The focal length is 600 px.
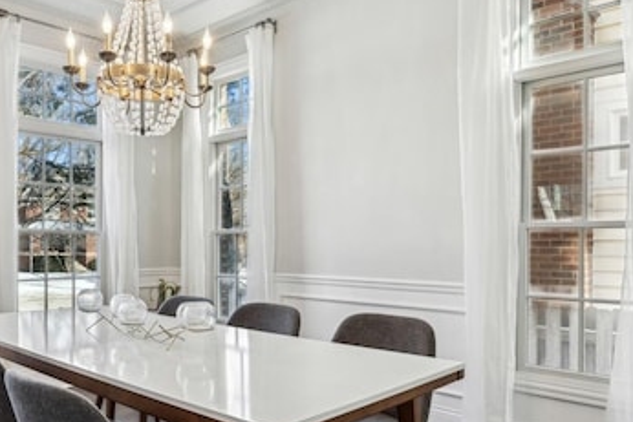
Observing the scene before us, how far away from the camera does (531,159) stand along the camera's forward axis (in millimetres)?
3485

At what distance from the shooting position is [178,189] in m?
5.33

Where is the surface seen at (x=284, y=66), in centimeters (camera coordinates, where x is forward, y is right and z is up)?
(450, -26, 106)

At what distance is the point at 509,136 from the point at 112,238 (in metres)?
3.00

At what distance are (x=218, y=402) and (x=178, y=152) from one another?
414 cm

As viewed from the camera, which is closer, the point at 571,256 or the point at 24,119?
the point at 571,256

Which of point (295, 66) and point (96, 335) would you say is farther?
point (295, 66)

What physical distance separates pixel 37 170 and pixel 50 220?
0.40 meters

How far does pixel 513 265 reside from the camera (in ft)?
10.9

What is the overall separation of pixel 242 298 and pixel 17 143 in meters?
2.12

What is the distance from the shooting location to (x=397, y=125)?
388 centimetres

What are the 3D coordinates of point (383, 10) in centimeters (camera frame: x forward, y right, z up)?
(398, 39, 126)

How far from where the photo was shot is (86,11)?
4492mm

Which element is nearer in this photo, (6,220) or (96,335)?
(96,335)

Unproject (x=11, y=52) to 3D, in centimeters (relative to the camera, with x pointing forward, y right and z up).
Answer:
(406, -219, 115)

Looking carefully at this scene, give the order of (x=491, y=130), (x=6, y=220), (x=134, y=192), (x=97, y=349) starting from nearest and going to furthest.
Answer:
(x=97, y=349)
(x=491, y=130)
(x=6, y=220)
(x=134, y=192)

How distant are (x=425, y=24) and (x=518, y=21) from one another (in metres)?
0.53

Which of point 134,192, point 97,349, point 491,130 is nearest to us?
point 97,349

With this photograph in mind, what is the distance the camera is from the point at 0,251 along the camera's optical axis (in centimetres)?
391

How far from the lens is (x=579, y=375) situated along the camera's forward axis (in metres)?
3.25

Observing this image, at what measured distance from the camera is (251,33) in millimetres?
4536

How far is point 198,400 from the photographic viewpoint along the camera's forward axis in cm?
146

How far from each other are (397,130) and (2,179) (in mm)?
2730
